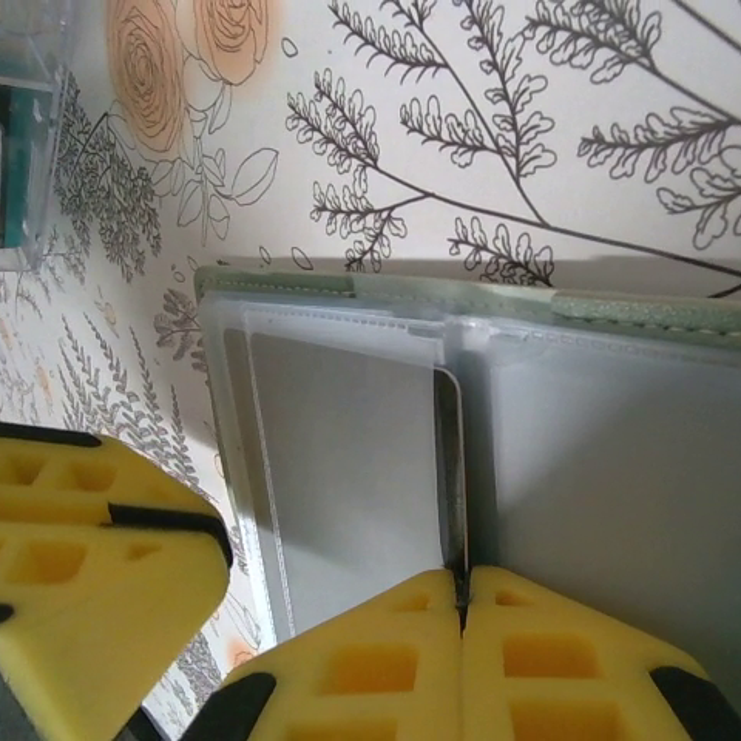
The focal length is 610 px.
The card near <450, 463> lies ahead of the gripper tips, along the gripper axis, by 0.014 m.
